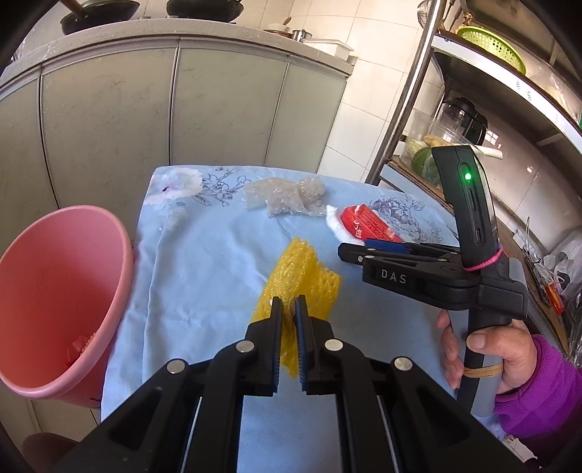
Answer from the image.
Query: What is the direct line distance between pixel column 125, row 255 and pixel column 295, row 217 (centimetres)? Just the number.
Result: 19.6
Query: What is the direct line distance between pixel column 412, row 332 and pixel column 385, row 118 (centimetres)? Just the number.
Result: 92.0
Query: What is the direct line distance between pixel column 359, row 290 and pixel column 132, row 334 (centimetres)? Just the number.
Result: 20.6
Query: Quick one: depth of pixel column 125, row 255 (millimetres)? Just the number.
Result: 152
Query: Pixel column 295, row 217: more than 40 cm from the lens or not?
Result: Nope.
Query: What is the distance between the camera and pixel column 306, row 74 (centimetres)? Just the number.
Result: 67.7
